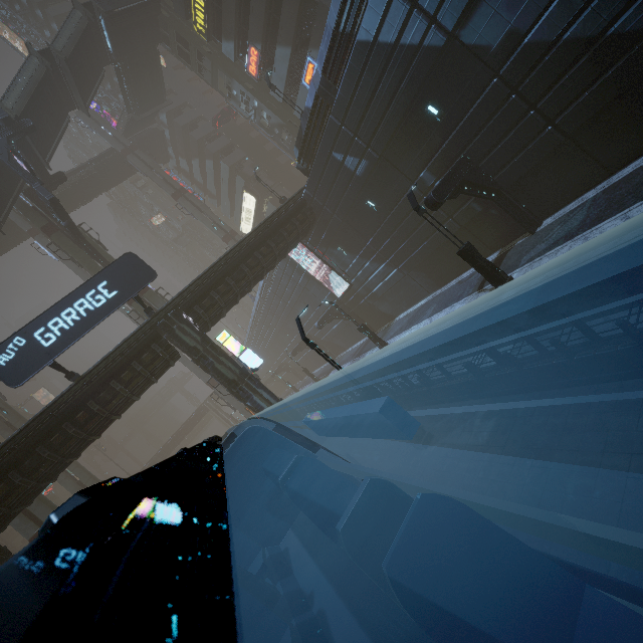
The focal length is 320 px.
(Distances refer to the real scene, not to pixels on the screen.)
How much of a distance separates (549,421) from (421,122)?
47.5 ft

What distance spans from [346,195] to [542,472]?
19021 mm

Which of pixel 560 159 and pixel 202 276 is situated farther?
pixel 202 276

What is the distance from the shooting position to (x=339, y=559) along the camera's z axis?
143 inches

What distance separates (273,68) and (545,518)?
3638cm

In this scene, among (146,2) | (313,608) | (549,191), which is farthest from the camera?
(146,2)

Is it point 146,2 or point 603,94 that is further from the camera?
point 146,2

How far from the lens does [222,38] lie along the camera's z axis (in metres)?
29.7

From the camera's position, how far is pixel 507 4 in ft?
36.1

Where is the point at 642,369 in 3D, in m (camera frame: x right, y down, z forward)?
(5.63, 0.84, 5.64)

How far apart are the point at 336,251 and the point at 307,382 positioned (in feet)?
88.9

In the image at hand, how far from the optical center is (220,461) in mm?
2084

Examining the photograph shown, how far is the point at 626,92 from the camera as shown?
426 inches

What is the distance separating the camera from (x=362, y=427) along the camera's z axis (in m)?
2.27

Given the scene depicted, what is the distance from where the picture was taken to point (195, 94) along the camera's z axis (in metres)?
48.9

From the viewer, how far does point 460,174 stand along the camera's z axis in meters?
14.5

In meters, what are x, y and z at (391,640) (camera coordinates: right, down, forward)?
(0.51, 2.35, 2.37)

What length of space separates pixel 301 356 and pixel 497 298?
129 feet

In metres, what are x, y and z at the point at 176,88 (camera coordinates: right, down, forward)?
(-21.80, -34.93, 48.28)

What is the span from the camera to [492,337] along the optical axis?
11344 millimetres

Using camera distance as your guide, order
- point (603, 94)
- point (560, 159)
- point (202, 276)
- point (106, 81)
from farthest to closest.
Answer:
1. point (106, 81)
2. point (202, 276)
3. point (560, 159)
4. point (603, 94)

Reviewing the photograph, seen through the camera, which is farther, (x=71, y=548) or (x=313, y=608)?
(x=313, y=608)

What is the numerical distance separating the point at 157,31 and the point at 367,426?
160 ft
